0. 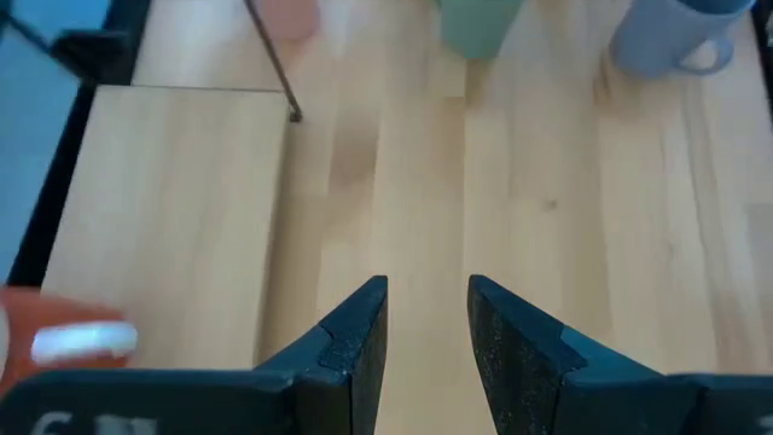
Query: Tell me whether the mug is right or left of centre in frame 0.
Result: right
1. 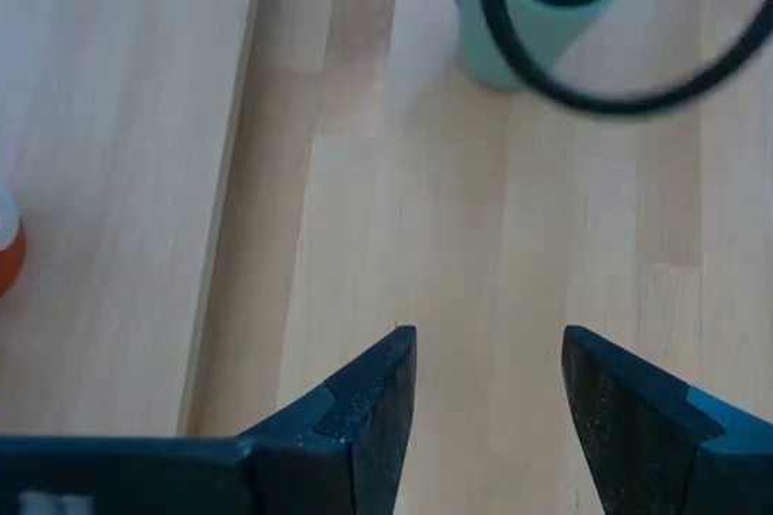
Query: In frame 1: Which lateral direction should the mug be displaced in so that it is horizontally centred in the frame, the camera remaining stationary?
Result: right
